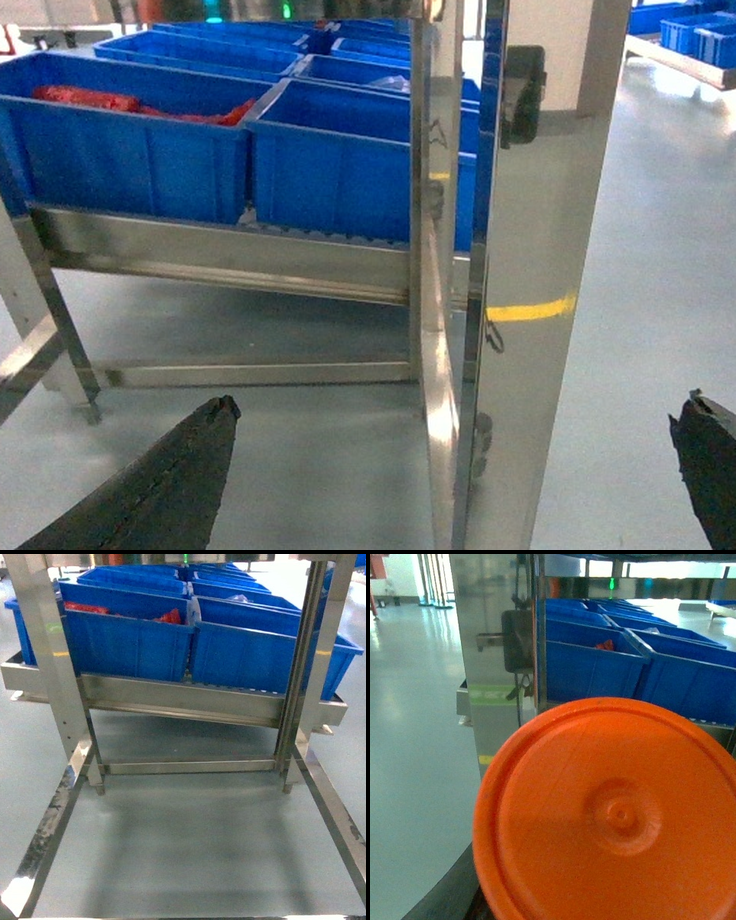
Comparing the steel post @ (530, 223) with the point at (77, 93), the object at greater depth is the point at (77, 93).
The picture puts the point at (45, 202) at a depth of 926 millimeters.
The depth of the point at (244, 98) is 1129 millimeters.
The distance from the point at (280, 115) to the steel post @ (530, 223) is 898 millimeters.
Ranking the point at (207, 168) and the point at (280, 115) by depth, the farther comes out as the point at (280, 115).
